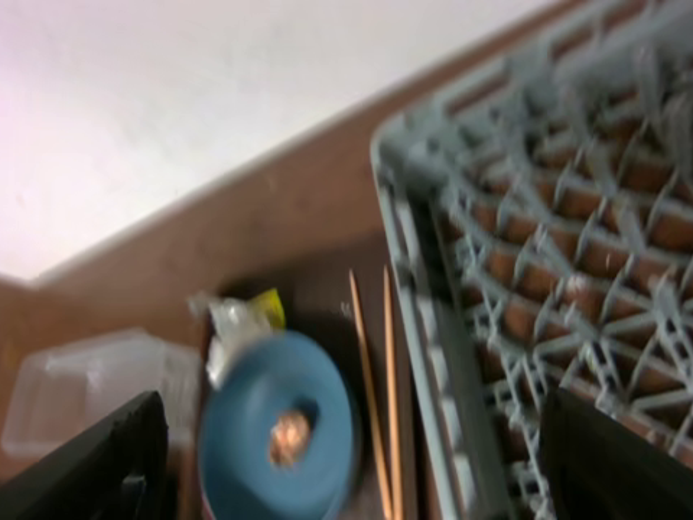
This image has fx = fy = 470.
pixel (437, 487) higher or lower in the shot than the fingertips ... Lower.
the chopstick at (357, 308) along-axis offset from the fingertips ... 35.7 cm.
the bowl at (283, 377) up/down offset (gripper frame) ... 26.1 cm down.
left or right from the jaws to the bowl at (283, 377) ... Left.
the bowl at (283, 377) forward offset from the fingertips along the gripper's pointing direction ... 34.0 cm.
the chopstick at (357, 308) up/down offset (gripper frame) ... 18.3 cm down.
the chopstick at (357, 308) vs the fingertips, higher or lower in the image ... Higher.
